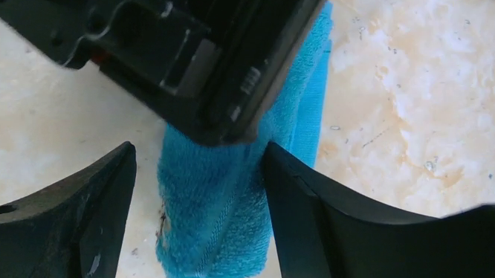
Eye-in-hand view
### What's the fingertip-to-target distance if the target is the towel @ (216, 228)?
Around 3.6 centimetres, I'd say.

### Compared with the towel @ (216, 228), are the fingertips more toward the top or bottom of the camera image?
The fingertips are nearer the top of the camera image than the towel @ (216, 228).

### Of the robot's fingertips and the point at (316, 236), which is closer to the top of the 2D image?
The robot's fingertips are nearer the top of the 2D image than the point at (316, 236).

